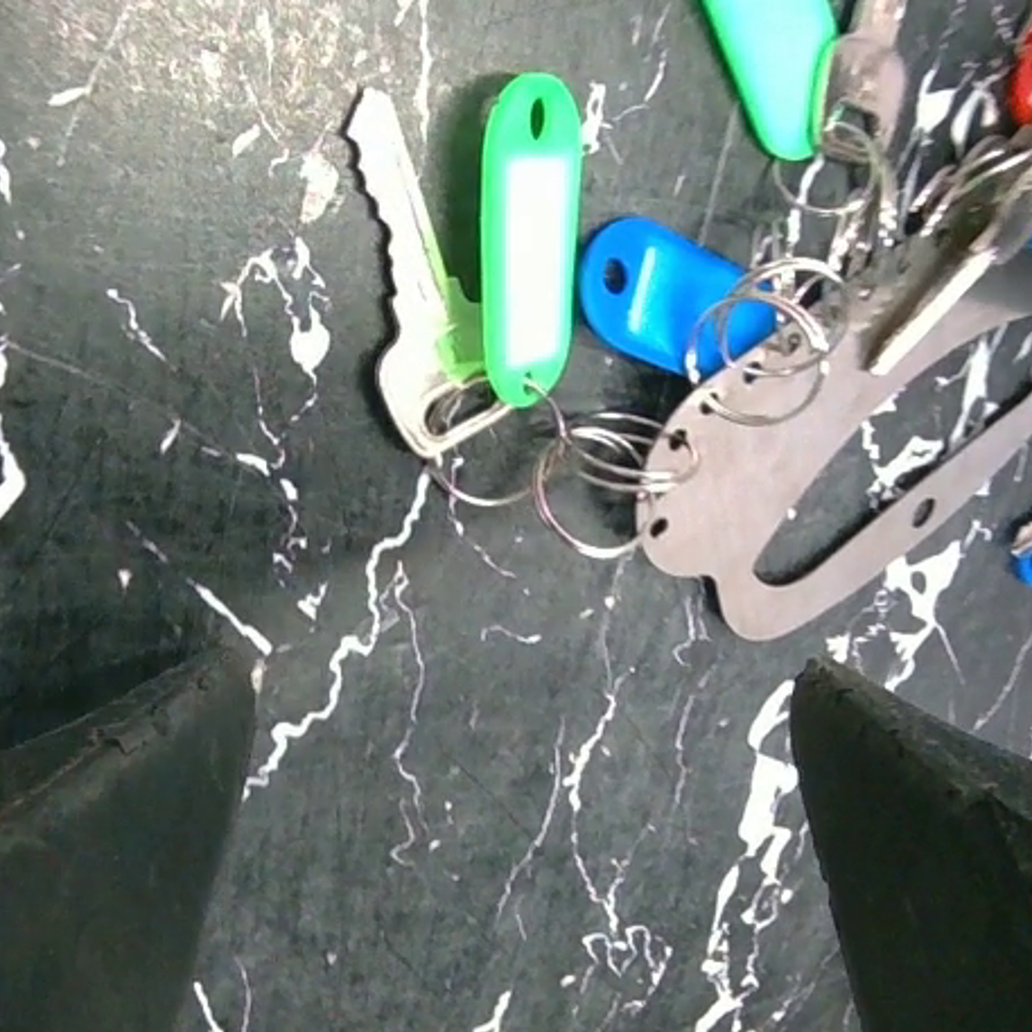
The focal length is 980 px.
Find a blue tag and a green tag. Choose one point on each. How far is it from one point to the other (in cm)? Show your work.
Blue tag: at (653, 281), depth ≈ 16.1 cm
Green tag: at (534, 125), depth ≈ 14.3 cm
Difference across the image ≈ 2.7 cm
Depth difference = 16.1 - 14.3 = 1.8 cm
Straight-line distance = sqrt(difference across the image^2 + depth difference^2) = sqrt(2.7^2 + 1.8^2) = 3.2 cm
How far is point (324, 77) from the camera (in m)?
0.13
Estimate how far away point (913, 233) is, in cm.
19.0
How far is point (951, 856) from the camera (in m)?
0.09
